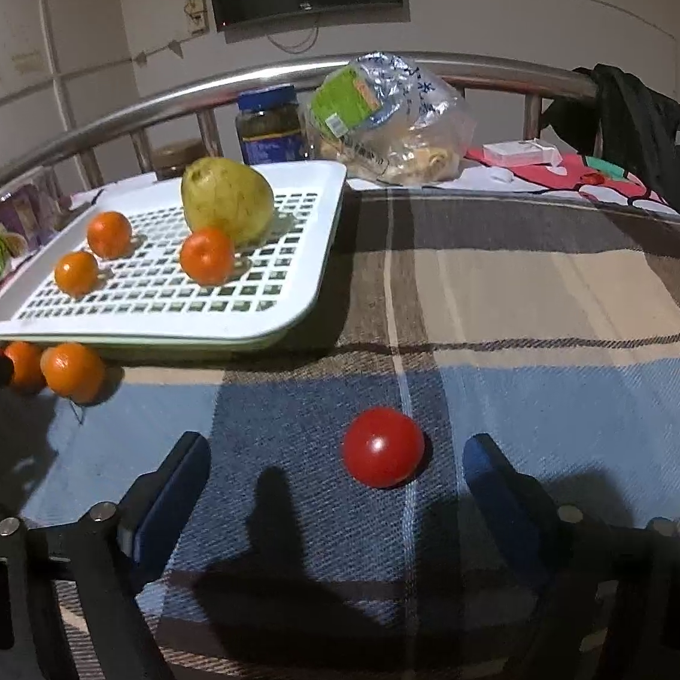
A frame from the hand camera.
Does the red tomato at column 381, row 441 fit in 0.016 m of space side to side?
[A] Yes
[B] No
[B] No
What's the length of the vector from the red tomato at column 381, row 441 to the white slotted tray at column 145, row 303?
[A] 0.191 m
[B] 0.090 m
[A] 0.191 m
Say the depth of the red tomato at column 381, row 441.
[A] 0.129 m
[B] 0.076 m
[A] 0.129 m
How far off is the white slotted tray from whoever took this picture?
[A] 0.113 m
[B] 0.478 m
[C] 0.232 m
[C] 0.232 m
